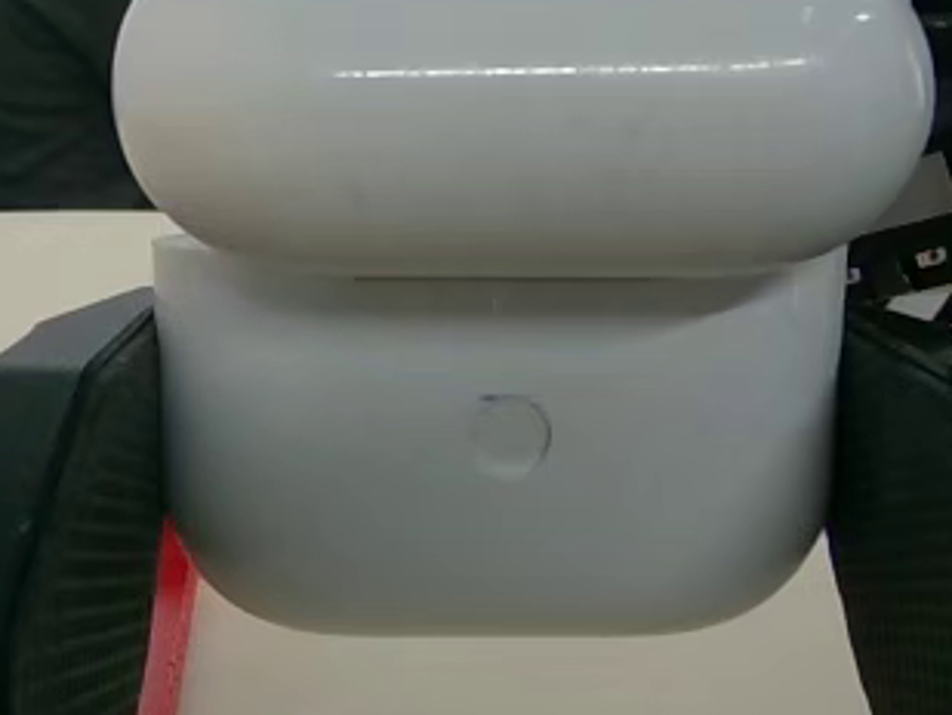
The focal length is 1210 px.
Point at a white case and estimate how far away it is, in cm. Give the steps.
Location: (506, 433)
Edges: (154, 282), (841, 286)
Size in pixels = √((841 - 154)² + (286 - 282)²) = 687 px
Actual size ≈ 5.0 cm
Depth = focal length × actual size / size in pixels = 1210 × 5.0 / 687 = 8.8 cm
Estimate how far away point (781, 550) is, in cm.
8.7
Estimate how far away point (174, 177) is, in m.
0.079
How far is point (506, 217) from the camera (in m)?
0.077
